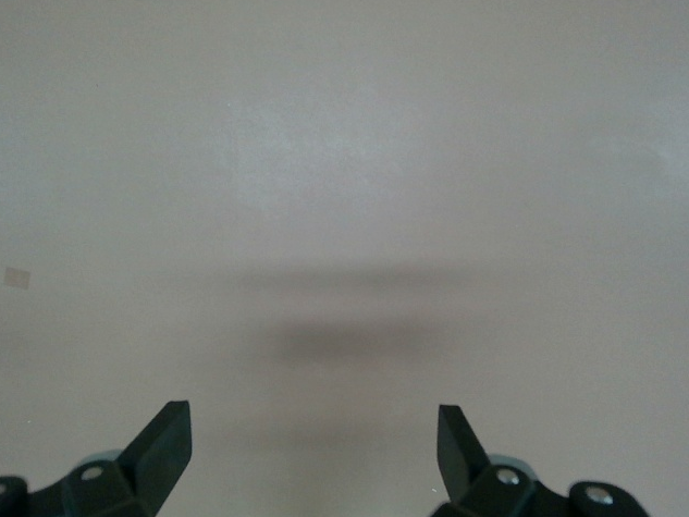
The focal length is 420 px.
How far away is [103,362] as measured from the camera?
0.550 meters

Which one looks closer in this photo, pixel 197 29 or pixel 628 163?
pixel 197 29

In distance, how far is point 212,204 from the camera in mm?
528

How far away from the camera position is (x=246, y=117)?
0.517 meters

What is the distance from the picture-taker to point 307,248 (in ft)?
1.772

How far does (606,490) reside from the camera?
0.094 meters

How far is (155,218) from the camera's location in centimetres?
52.8

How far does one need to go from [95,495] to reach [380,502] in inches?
23.06

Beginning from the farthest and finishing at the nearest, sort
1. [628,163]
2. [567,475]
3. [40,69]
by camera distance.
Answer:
[567,475] > [628,163] > [40,69]

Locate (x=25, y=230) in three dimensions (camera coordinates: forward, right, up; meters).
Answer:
(0.524, -0.400, 0.035)

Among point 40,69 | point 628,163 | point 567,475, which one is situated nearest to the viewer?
point 40,69

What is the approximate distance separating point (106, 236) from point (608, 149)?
25.69 inches

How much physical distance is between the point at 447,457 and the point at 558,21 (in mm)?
572

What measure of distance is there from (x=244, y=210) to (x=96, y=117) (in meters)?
0.210

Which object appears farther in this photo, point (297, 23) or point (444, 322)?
point (444, 322)

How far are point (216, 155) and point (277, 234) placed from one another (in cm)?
12.3

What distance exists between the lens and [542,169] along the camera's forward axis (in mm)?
539

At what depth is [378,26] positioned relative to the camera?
0.509 m

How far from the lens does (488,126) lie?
0.529 metres

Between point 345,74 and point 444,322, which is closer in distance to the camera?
point 345,74

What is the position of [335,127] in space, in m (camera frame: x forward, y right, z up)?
(0.522, -0.011, 0.162)

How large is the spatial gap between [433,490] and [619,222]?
44.8cm

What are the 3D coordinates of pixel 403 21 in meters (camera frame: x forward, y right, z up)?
(0.509, 0.071, 0.288)
